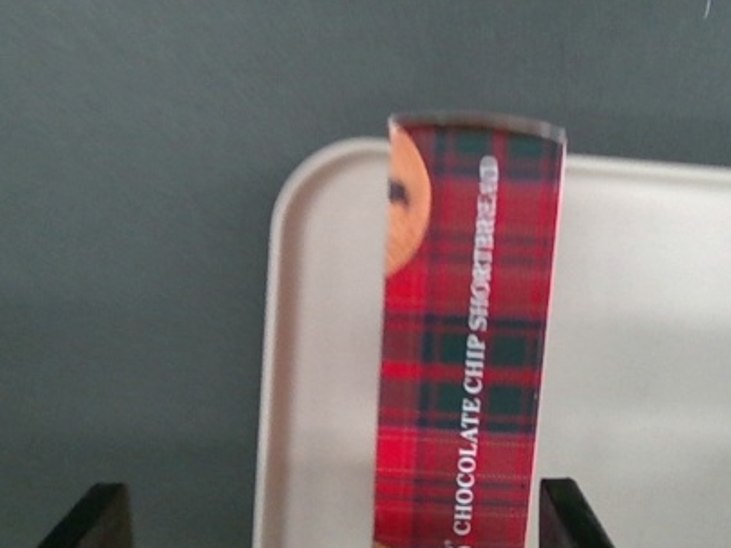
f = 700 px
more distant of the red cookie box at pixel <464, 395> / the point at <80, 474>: The point at <80, 474>.
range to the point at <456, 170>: 13.2 centimeters.
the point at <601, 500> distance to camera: 25.3 centimeters.
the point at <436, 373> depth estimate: 14.0 centimeters.
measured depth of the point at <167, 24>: 23.0 centimeters.
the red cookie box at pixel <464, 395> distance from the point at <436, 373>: 0.7 centimeters.
